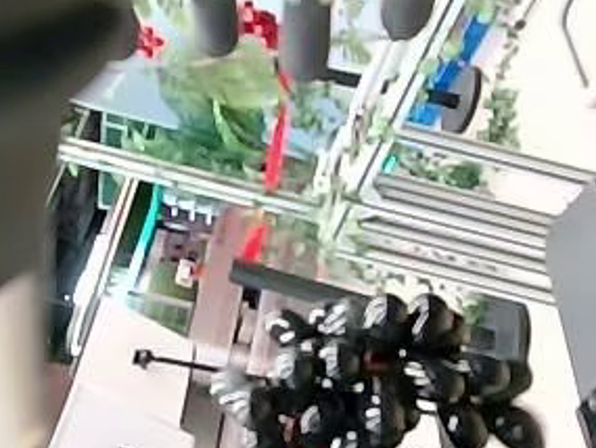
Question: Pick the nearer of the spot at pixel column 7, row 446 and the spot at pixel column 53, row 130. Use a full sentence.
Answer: Of the spot at pixel column 7, row 446 and the spot at pixel column 53, row 130, nearest the camera position is the spot at pixel column 53, row 130.

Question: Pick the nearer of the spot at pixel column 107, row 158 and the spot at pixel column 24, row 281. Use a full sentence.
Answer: Of the spot at pixel column 107, row 158 and the spot at pixel column 24, row 281, nearest the camera position is the spot at pixel column 24, row 281.

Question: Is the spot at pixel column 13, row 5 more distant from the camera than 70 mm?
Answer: no

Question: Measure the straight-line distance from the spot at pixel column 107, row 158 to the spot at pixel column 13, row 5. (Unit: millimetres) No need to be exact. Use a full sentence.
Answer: The estimated distance from the spot at pixel column 13, row 5 to the spot at pixel column 107, row 158 is 1151 mm.

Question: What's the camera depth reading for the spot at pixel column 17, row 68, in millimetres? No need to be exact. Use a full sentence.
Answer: From where the picture was taken, the spot at pixel column 17, row 68 is about 56 mm away.

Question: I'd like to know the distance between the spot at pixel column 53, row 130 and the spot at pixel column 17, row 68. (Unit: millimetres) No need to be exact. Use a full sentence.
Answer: The direct distance between the spot at pixel column 53, row 130 and the spot at pixel column 17, row 68 works out to 8 mm.

